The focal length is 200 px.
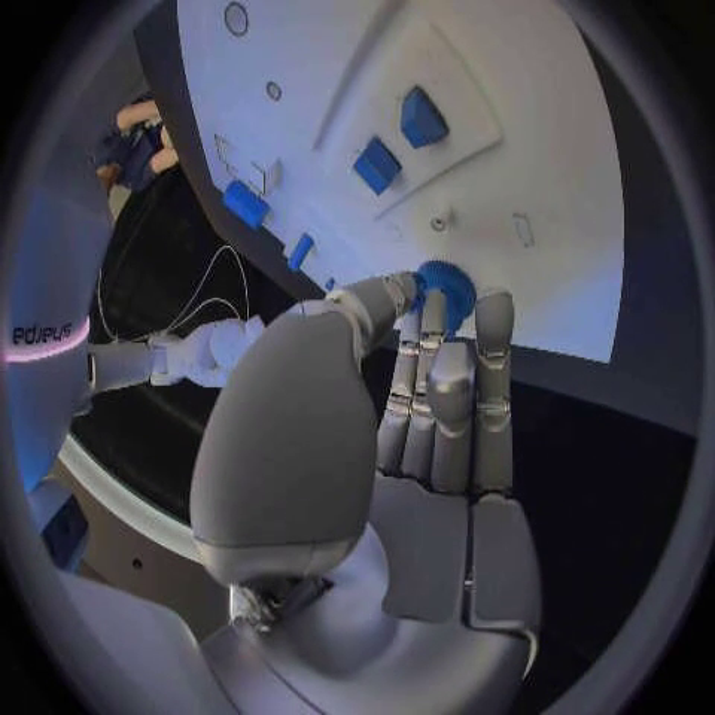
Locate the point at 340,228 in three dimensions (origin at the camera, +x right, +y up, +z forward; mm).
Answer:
(-20, 105, 190)

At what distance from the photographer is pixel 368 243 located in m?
0.193

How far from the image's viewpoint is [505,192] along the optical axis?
78 millimetres

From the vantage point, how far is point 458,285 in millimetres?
148

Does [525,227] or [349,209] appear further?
[349,209]

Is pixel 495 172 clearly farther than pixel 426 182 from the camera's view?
No

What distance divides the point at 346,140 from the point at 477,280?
13.0cm

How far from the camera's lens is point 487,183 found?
0.265ft

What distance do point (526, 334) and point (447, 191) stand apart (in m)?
0.128

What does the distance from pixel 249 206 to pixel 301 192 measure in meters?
0.095

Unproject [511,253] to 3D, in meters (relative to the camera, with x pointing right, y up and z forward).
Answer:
(0.101, 0.055, 0.105)

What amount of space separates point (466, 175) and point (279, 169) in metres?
0.169

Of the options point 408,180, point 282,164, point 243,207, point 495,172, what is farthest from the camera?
point 243,207

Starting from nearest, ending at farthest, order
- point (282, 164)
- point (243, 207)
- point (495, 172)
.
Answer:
1. point (495, 172)
2. point (282, 164)
3. point (243, 207)

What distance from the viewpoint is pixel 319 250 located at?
25.1 centimetres

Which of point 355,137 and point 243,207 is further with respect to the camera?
point 243,207

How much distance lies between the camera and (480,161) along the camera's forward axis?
0.074 m

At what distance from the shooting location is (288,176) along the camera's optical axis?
0.528ft

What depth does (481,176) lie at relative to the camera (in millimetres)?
80

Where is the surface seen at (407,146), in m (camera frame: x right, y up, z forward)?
(0.025, 0.090, 0.084)

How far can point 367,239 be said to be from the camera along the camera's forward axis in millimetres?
187

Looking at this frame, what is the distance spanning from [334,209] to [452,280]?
0.118 meters
